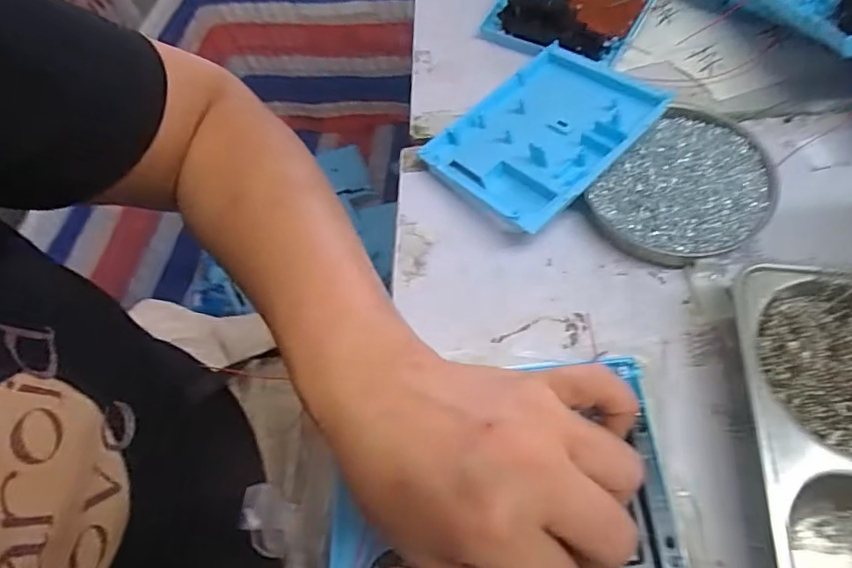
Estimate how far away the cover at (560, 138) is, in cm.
40.3
